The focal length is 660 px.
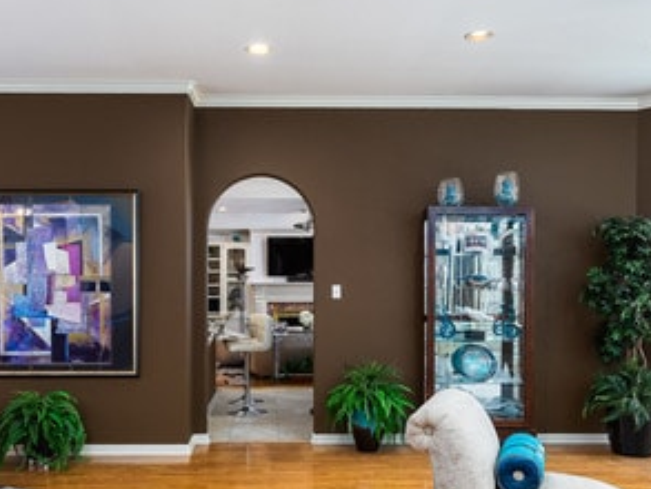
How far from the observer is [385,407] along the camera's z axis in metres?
5.01

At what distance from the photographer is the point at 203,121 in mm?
5474

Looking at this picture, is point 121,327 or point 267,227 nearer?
point 121,327

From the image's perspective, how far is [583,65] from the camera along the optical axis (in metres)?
4.86

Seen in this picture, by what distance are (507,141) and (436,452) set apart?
3.65 m

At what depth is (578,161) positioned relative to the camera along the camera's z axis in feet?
18.7

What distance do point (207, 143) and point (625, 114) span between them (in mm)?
3480

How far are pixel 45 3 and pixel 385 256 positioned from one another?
313cm

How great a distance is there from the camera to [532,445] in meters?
2.79

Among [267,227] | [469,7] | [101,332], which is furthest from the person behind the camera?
[267,227]

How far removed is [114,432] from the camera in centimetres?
480

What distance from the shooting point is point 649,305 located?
516cm

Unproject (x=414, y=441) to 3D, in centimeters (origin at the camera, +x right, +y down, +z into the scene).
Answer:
(37, 83, 271)

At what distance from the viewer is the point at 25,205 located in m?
4.90

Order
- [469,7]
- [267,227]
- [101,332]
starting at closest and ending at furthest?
[469,7], [101,332], [267,227]

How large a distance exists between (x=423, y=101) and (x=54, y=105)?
2.94m

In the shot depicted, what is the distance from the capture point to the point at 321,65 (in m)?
4.74

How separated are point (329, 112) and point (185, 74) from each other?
1278mm

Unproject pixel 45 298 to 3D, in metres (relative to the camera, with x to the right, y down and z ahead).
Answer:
(-2.15, 0.42, 4.85)

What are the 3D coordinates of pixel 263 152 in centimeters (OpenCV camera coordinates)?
(-53, -75, 549)

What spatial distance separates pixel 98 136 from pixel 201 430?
97.7 inches

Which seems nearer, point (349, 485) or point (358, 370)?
point (349, 485)

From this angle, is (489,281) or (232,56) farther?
(489,281)
